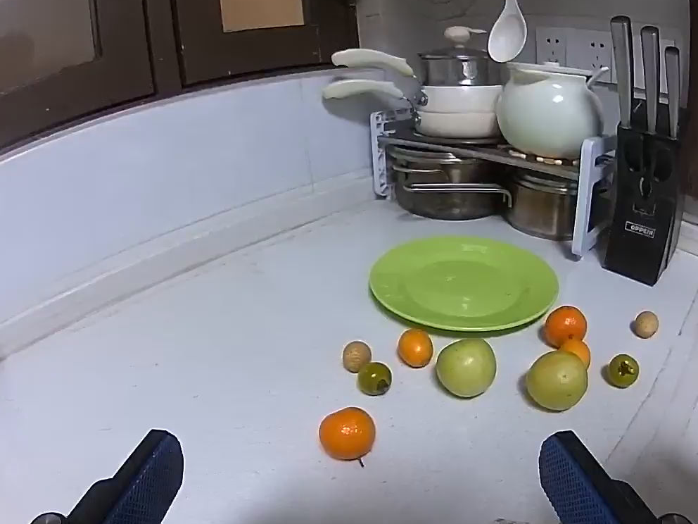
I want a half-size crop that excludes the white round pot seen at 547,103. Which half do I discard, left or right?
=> right
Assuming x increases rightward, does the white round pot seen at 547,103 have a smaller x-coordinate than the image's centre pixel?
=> no
